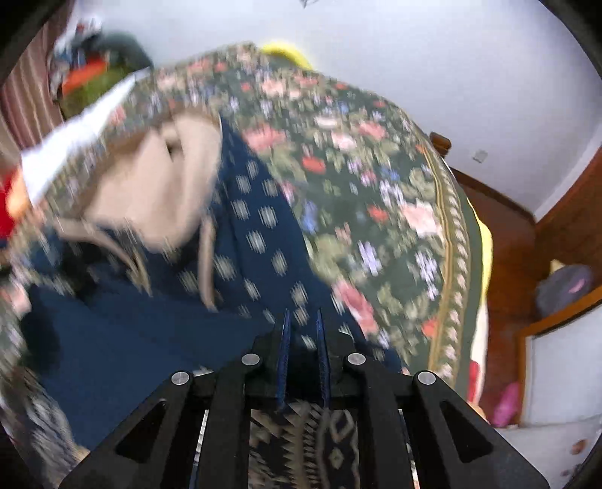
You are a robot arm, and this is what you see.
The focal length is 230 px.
depth from camera for point x=196, y=343
A) 59 millimetres
B) 276 millimetres
C) 127 millimetres
D) 598 millimetres
C)
what is distance of point x=481, y=193 to the camera
A) 730 millimetres
B) 1237 millimetres
B)
depth of point x=483, y=205
A) 160 millimetres
B) 311 millimetres
C) 1179 millimetres
D) 606 millimetres
C)
How far off is point x=253, y=327 from whoever took this picture?
A) 136 millimetres
B) 244 millimetres
A)
Point x=476, y=173 and point x=388, y=430: distance?
A) 1701 millimetres
B) 3499 millimetres
C) 827 millimetres
D) 402 millimetres
A)
What's the depth to point x=388, y=430?
A) 14 millimetres
B) 25 millimetres
C) 43 millimetres
C)
which one is more distant point x=479, y=281 or point x=476, y=173
A) point x=476, y=173
B) point x=479, y=281
A)
